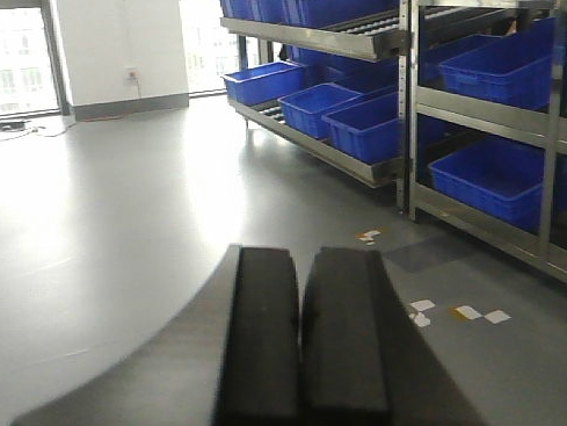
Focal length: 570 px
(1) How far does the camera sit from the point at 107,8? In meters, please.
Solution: 4.114 m
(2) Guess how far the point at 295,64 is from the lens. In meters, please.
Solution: 3.572 m
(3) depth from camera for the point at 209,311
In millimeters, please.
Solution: 94 mm
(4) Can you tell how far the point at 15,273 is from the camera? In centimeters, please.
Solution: 210.8 cm
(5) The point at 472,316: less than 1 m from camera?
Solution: no
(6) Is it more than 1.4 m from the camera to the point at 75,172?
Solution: yes
